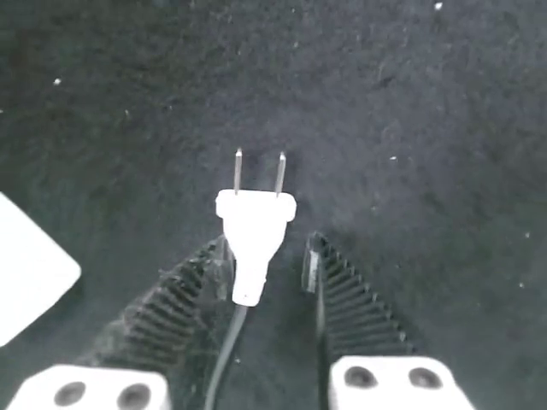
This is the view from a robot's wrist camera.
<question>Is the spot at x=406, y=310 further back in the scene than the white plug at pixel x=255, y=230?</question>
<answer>Yes</answer>
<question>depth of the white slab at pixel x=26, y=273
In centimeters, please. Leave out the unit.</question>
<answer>12.1</answer>
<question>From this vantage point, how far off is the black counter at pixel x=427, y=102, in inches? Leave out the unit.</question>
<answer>4.8</answer>
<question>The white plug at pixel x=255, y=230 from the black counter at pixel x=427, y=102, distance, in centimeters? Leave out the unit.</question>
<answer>6.6</answer>
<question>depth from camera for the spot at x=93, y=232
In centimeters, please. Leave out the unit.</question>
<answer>12.6</answer>
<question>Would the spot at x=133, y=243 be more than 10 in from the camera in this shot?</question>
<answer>No</answer>
